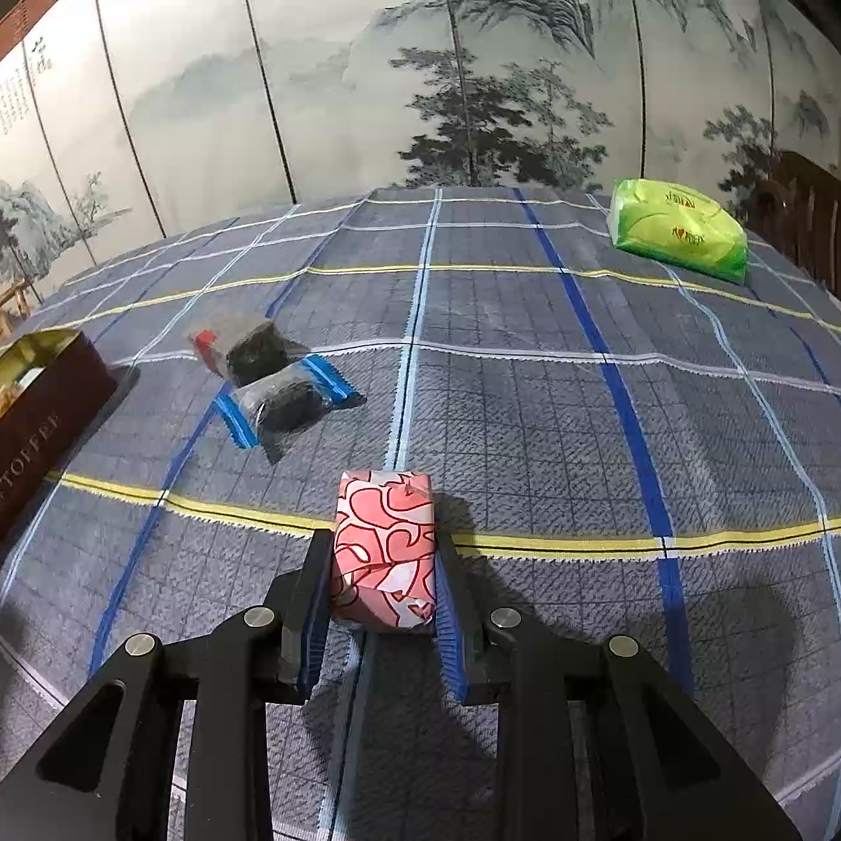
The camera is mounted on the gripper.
From the image, the width of the pink-patterned snack at column 383, row 570 is estimated at 3 centimetres.
As for the green plastic tissue pack at column 660, row 220 and the pink-patterned snack at column 383, row 570, the farther away is the green plastic tissue pack.
Measured in 3D, the distance from the pink-patterned snack at column 383, row 570 to the green plastic tissue pack at column 660, row 220 is 35 centimetres.
